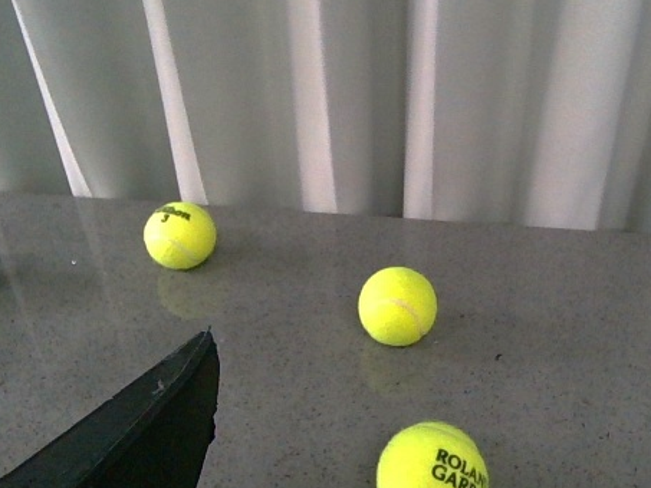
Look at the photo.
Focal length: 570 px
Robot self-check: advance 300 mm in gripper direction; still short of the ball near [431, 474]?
No.
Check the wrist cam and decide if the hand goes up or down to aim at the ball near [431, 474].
Down.
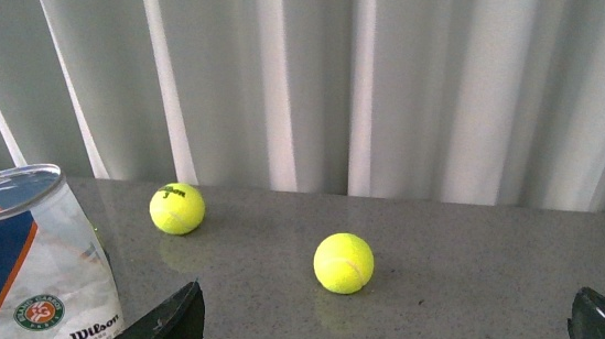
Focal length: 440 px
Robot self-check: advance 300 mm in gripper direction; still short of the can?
No.
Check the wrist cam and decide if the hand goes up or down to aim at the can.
Down.
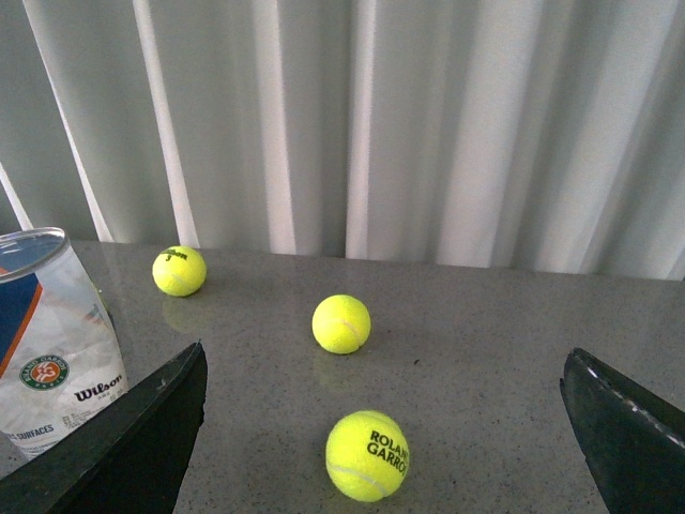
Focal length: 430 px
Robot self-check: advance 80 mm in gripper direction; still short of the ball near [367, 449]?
Yes.
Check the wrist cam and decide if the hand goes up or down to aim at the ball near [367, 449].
Down.
